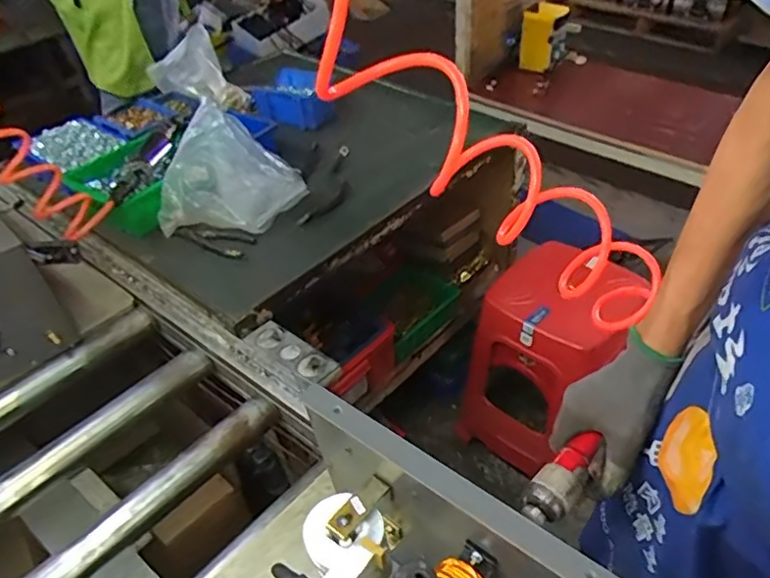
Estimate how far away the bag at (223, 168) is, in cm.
96.8
